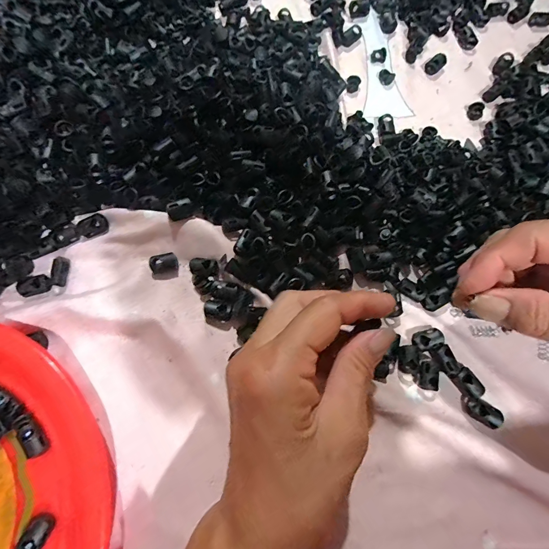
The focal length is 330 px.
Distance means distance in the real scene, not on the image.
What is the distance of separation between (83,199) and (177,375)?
14.7cm

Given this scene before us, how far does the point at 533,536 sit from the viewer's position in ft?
0.677

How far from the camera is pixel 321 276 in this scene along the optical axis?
0.246 meters

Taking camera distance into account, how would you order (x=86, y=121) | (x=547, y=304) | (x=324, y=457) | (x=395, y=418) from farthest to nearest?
(x=86, y=121) → (x=395, y=418) → (x=547, y=304) → (x=324, y=457)

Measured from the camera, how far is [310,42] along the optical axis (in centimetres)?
30.9

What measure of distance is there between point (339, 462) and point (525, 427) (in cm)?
16.7

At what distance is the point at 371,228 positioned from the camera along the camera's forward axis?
254mm

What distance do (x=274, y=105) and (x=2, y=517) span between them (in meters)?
0.330

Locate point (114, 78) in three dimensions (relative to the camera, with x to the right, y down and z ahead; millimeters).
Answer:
(-129, -158, 265)

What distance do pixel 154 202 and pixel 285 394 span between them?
181 millimetres

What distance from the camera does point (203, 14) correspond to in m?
0.319

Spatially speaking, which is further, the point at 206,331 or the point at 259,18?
the point at 259,18

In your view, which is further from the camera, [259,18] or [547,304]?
[259,18]

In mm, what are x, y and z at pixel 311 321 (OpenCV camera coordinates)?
(18, 22, 156)

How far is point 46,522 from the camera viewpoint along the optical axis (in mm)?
197

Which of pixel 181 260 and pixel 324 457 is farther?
pixel 181 260

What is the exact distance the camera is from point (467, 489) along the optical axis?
0.699 feet

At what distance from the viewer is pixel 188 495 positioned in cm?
21.0

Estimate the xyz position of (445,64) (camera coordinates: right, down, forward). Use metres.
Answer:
(0.164, -0.201, 0.316)

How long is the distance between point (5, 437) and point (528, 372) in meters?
0.354

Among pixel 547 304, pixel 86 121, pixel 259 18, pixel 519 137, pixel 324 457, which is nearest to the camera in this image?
pixel 324 457

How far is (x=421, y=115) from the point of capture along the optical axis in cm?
30.0

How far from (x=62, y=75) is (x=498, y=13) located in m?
0.418
